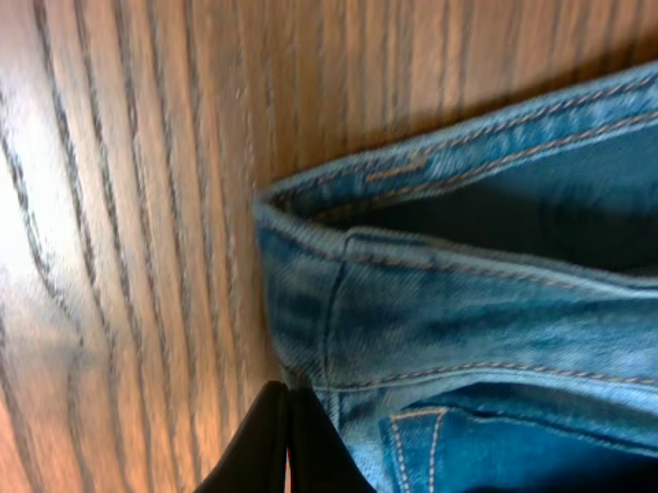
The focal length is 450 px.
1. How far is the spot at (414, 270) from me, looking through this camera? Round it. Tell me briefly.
The camera is 0.09 m from the spot at (414, 270).
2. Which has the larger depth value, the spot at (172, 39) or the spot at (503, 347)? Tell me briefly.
I'd go with the spot at (503, 347).
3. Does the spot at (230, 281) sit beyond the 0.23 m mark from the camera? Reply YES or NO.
NO
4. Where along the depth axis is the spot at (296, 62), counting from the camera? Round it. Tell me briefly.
The depth is 0.08 m.
